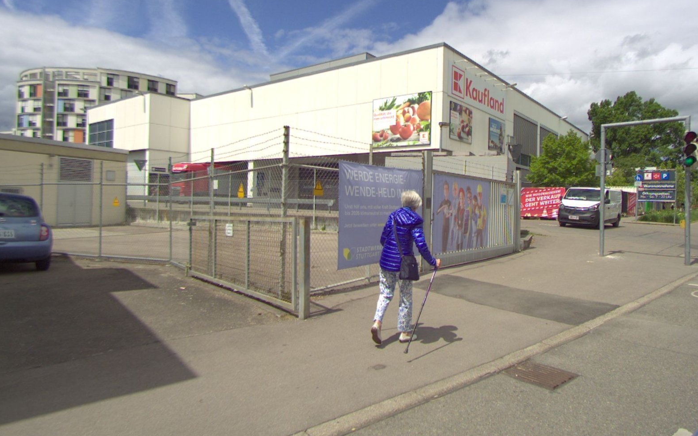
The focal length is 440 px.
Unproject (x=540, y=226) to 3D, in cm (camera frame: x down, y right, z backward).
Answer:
(35, 842, -1907)

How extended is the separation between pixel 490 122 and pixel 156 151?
34148mm

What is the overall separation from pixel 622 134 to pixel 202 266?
65.4m

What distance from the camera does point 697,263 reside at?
34.1 ft

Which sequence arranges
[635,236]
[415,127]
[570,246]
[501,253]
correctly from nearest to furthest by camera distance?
[501,253] → [570,246] → [635,236] → [415,127]

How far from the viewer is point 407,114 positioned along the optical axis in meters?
31.0

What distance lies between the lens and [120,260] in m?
11.4

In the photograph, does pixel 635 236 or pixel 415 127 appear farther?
pixel 415 127

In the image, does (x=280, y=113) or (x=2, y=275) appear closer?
(x=2, y=275)

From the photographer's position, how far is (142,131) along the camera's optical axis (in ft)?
155

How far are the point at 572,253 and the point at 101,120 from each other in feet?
185

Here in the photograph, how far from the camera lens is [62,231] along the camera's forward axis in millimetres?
20825

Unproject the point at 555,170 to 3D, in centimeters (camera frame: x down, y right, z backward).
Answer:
(-360, 1630, -3392)

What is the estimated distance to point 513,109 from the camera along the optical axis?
128ft

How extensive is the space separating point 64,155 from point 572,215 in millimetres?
24839

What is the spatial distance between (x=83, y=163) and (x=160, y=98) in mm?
26185

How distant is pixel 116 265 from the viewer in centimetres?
1067

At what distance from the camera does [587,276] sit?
8.60 meters

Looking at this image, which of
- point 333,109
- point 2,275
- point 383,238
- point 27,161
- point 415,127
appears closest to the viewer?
point 383,238

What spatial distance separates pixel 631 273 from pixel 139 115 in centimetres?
4920

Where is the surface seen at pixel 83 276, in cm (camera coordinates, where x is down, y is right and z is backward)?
(103, -494, -854)

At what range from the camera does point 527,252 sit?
41.1ft

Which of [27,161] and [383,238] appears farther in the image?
[27,161]
